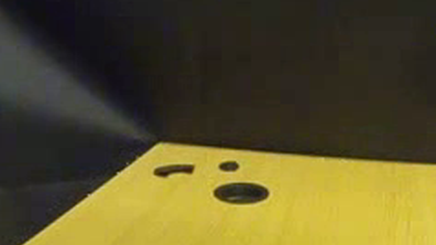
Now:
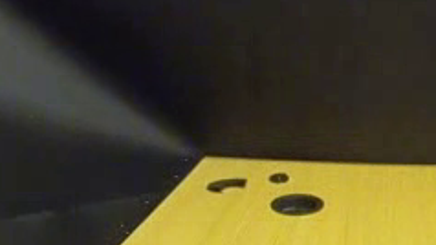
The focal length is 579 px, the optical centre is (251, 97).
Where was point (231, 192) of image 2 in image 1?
[177, 178]
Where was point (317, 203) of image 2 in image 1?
[263, 193]
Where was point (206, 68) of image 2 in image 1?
[157, 50]
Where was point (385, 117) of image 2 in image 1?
[339, 108]
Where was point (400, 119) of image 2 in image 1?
[354, 111]
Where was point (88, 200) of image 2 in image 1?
[37, 181]
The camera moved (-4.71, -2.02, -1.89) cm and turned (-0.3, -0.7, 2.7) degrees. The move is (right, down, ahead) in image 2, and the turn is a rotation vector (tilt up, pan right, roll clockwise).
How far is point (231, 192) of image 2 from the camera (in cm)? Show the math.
Match in image 1: (177, 178)
Lens distortion: too large to triangulate
Depth by eye: about 63.8 cm
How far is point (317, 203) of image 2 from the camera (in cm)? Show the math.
Match in image 1: (263, 193)
Lens distortion: too large to triangulate
Depth by eye: about 59.1 cm
